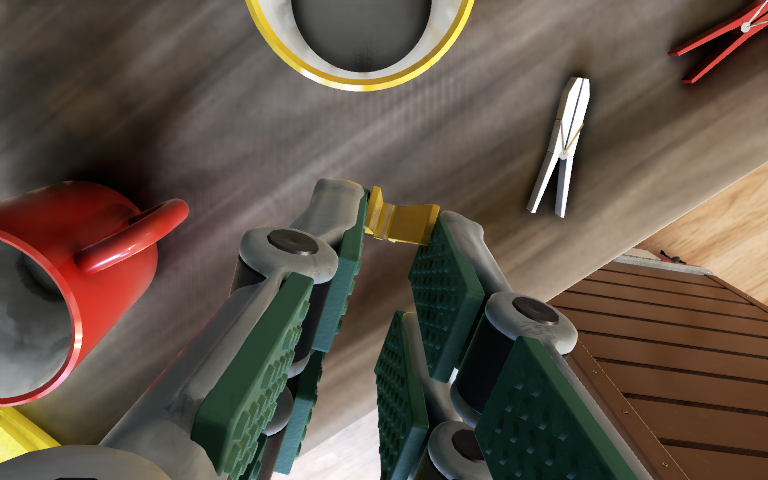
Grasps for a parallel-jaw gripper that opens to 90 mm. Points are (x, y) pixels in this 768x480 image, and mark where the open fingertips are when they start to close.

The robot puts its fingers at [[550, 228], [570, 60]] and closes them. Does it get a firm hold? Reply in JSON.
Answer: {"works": true}

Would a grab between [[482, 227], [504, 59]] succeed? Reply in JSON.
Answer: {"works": false, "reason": "misses"}

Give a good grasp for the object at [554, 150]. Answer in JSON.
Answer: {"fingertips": [[527, 141], [589, 152]]}

